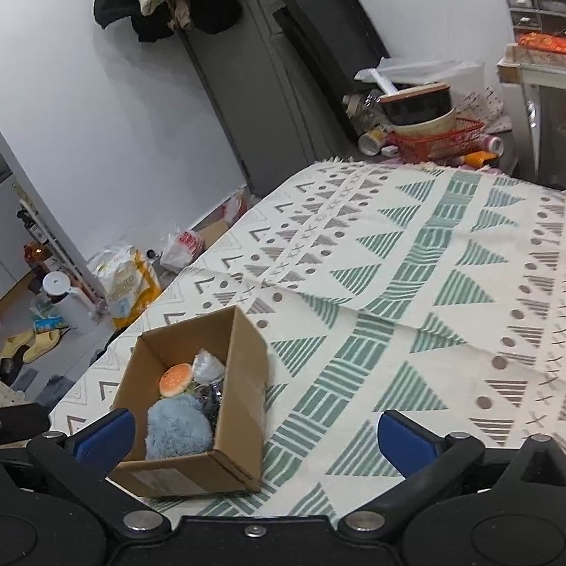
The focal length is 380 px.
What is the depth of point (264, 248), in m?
0.679
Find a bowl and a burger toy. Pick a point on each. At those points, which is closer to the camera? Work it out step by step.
Bowl: at (426, 124), depth ≈ 61.2 cm
Burger toy: at (175, 380), depth ≈ 48.6 cm
Compare the depths: 48.6 < 61.2
Closer: burger toy
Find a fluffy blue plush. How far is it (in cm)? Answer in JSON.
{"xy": [175, 427], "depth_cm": 35.5}
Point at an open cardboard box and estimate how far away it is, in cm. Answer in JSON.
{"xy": [239, 387], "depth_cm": 37.4}
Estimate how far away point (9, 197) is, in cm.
203.5
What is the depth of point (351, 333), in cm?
46.2
